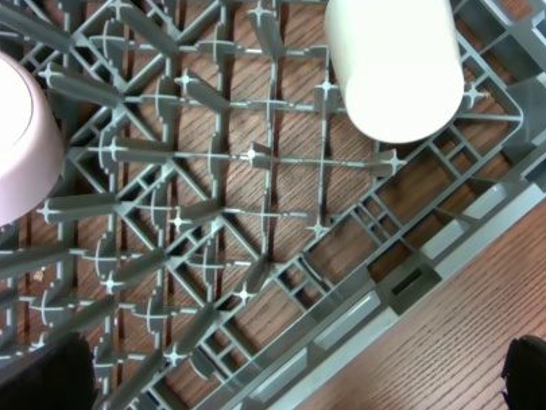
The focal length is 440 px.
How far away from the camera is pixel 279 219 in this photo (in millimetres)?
322

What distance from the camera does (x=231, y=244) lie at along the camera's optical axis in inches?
12.84

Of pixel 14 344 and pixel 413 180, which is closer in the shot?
pixel 413 180

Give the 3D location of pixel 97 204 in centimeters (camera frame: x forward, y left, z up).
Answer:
(29.4, 11.4, 0.1)

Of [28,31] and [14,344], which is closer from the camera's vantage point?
[28,31]

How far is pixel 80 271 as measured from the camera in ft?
1.131

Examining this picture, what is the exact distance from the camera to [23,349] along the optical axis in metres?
0.341

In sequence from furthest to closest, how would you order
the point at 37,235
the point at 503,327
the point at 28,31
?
the point at 37,235 → the point at 503,327 → the point at 28,31

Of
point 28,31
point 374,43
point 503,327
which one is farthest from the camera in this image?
point 503,327

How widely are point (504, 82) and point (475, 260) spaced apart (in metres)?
0.128

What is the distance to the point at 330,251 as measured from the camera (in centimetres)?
32.2

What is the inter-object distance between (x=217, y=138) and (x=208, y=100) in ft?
0.155

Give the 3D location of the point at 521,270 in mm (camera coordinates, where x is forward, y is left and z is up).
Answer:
(312, -184, -48)

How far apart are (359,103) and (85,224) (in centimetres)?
23.1

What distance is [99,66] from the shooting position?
320mm

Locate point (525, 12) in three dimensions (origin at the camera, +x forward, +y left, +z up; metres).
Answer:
(0.237, -0.144, 0.110)

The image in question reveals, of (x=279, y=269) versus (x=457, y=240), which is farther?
(x=279, y=269)

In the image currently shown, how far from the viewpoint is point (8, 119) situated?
0.819ft

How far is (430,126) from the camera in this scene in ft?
0.708

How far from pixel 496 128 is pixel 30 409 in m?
0.306

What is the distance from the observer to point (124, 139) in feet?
0.826

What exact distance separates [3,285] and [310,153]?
0.255m

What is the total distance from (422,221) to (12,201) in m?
0.262
